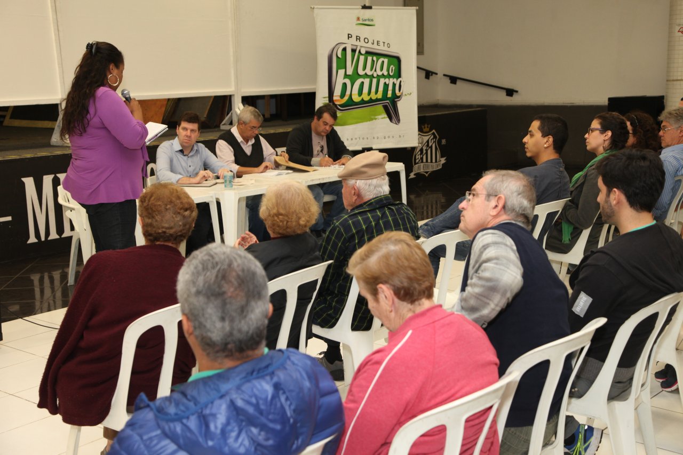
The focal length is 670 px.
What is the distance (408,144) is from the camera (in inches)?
313

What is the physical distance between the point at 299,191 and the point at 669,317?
55.3 inches

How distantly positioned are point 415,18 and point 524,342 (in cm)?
631

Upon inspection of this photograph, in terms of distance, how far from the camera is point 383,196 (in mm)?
3025

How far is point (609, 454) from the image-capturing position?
105 inches

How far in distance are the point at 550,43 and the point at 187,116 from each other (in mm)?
7582

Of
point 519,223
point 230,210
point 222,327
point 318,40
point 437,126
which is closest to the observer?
point 222,327

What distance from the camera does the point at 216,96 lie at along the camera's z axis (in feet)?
26.8

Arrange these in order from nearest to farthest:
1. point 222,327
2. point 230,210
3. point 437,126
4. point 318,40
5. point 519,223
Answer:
point 222,327 → point 519,223 → point 230,210 → point 318,40 → point 437,126

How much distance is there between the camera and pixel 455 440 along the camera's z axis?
4.80 feet

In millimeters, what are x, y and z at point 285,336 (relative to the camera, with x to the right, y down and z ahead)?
(-205, 399, 2445)

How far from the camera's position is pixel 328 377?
137 centimetres

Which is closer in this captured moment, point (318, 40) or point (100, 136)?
point (100, 136)

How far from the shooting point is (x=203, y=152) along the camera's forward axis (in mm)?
5008

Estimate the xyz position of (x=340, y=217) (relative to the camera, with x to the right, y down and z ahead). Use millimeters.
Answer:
(-3, -43, 2873)

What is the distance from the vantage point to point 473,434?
5.10 ft

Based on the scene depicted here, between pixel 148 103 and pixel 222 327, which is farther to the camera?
pixel 148 103

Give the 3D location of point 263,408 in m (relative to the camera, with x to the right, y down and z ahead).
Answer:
(-0.14, 0.33, 1.21)

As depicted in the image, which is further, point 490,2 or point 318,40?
point 490,2

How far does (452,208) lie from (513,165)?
298 inches

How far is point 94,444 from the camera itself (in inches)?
110

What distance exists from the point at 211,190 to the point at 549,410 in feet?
9.73

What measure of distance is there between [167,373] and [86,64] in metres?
2.04
